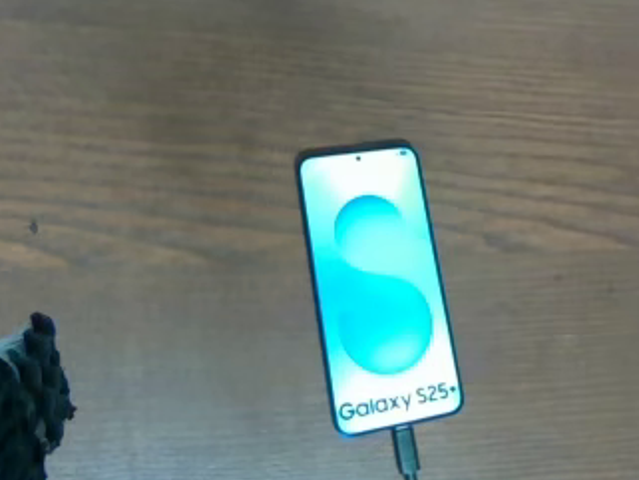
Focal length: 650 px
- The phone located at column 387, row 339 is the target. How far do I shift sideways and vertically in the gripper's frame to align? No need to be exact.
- Right: 1 cm, down: 18 cm.
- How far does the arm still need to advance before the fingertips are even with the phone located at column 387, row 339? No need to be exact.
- 21 cm.
